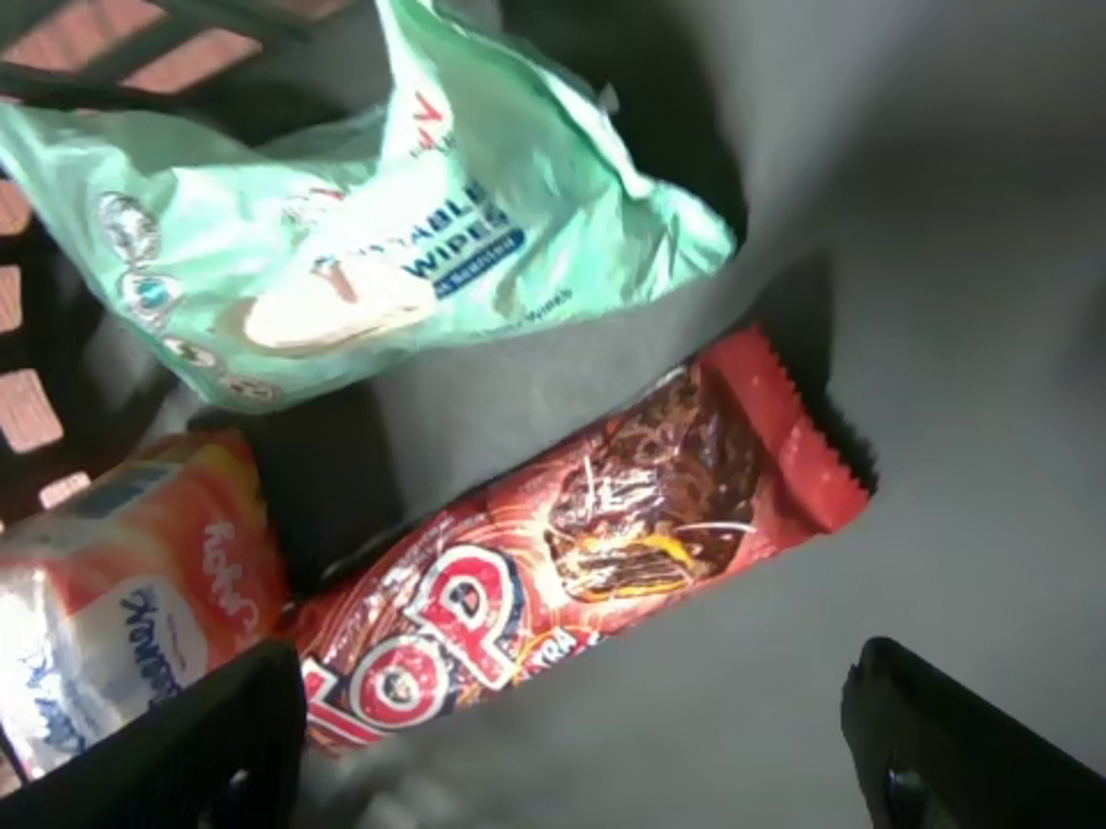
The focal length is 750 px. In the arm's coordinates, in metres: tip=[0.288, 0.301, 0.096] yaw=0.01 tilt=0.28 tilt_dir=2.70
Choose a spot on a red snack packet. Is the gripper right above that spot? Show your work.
Red snack packet: pixel (701, 480)
Spot straight below the gripper: (644, 491)
Offset right in the image ≈ 0.011 m
Offset up in the image ≈ 0.004 m
Image right, in the arm's axes = (cos(yaw), sin(yaw)) = (cos(0.01), sin(0.01)) = (1.000, 0.010)
Image up, in the arm's axes = (-sin(yaw), cos(yaw)) = (-0.010, 1.000)
Move = offset right · image right + offset up · image up = 0.011 · (1.000, 0.010) + 0.004 · (-0.010, 1.000) = (0.011, 0.004) m
Target = tip + move = (0.288, 0.301) + (0.011, 0.004) = (0.299, 0.305) m
Length of the move = √(0.011² + 0.004²) = 0.012 m
Lined up (within 0.02 m)? 0.012 < 0.02, so yes
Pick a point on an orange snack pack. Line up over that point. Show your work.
Orange snack pack: pixel (102, 602)
Spot straight below the gripper: (644, 491)
Offset right in the image ≈ -0.094 m
Offset up in the image ≈ -0.015 m
Image right, in the arm's axes = (cos(yaw), sin(yaw)) = (cos(0.01), sin(0.01)) = (1.000, 0.010)
Image up, in the arm's axes = (-sin(yaw), cos(yaw)) = (-0.010, 1.000)
Move = offset right · image right + offset up · image up = -0.094 · (1.000, 0.010) + (-0.015) · (-0.010, 1.000) = (-0.094, -0.016) m
Target = tip + move = (0.288, 0.301) + (-0.094, -0.016) = (0.194, 0.285) m
Length of the move = √((-0.094)² + (-0.016)²) = 0.095 m
Lined up to begin with (within 0.02 m)? 0.095 ≥ 0.02, so no
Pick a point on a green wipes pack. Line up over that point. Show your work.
Green wipes pack: pixel (452, 219)
Spot straight below the gripper: (644, 491)
Offset right in the image ≈ -0.027 m
Offset up in the image ≈ 0.053 m
Image right, in the arm's axes = (cos(yaw), sin(yaw)) = (cos(0.01), sin(0.01)) = (1.000, 0.010)
Image up, in the arm's axes = (-sin(yaw), cos(yaw)) = (-0.010, 1.000)
Move = offset right · image right + offset up · image up = -0.027 · (1.000, 0.010) + 0.053 · (-0.010, 1.000) = (-0.028, 0.053) m
Target = tip + move = (0.288, 0.301) + (-0.028, 0.053) = (0.260, 0.354) m
Length of the move = √((-0.028)² + 0.053²) = 0.060 m
Lined up to begin with (within 0.02 m)? 0.060 ≥ 0.02, so no
